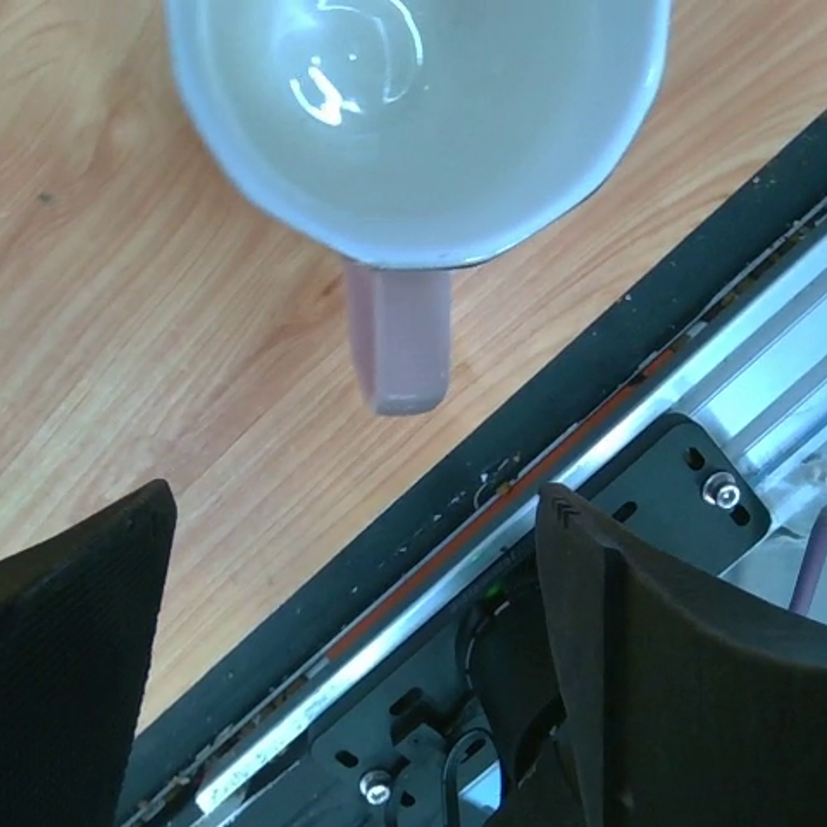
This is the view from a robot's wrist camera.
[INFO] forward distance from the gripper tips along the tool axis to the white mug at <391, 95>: 0.127 m.
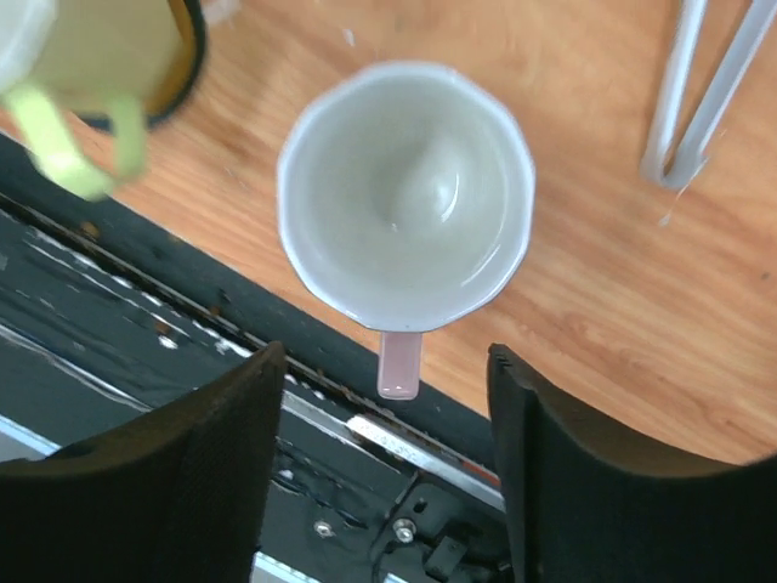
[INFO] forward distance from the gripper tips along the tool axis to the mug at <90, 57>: 0.105 m.
